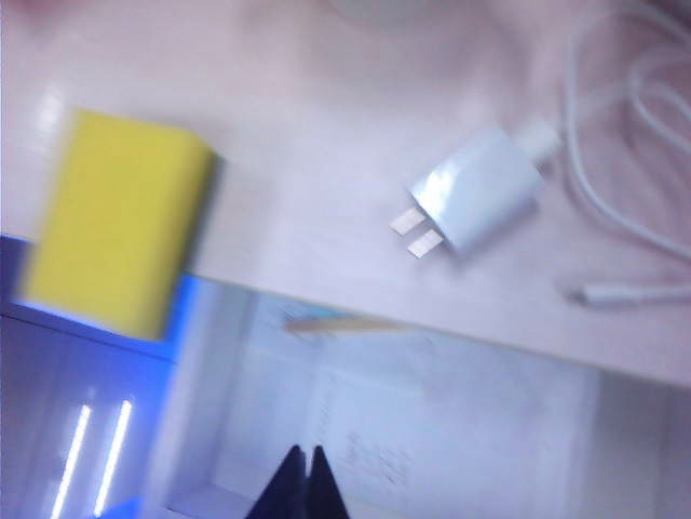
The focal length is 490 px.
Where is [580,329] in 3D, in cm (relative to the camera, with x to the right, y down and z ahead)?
(9.6, 3.0, 20.8)

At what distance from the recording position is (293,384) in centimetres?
40.1

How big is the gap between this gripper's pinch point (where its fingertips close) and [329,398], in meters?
0.307

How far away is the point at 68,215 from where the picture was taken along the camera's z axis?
0.226m

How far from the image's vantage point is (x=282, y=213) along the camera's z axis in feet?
0.784

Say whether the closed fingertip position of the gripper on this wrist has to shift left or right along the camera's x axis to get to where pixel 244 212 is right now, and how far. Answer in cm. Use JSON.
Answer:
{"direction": "left", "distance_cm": 4.4}

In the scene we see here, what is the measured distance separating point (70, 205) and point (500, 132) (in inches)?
7.58

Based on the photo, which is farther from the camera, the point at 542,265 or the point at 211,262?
the point at 211,262

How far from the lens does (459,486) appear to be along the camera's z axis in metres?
0.365

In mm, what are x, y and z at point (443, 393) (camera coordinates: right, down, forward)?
(70, 103, 377)

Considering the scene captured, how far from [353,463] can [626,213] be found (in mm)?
275

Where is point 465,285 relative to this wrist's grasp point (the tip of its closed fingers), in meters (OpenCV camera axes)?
(0.060, -0.025, 0.122)

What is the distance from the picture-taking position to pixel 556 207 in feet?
0.700

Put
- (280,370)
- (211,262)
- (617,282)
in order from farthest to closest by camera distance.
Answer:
(280,370), (211,262), (617,282)

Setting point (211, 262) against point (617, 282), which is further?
point (211, 262)

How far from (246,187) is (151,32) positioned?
10.1 centimetres

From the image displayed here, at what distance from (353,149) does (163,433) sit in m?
0.249

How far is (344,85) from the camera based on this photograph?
0.237 m

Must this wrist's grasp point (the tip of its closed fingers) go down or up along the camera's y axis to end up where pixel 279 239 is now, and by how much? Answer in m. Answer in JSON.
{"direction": "up", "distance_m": 0.046}

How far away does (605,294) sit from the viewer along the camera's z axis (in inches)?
8.13

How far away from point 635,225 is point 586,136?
0.140 feet

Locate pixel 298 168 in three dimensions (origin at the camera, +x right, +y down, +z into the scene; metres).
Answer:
(-0.026, -0.044, 0.239)

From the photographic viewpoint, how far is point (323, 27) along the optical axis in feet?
0.792

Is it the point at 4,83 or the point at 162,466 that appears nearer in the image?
the point at 4,83

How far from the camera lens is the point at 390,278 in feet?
0.740

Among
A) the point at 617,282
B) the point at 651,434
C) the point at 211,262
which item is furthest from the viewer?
the point at 651,434

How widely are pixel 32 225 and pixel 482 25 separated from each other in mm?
252
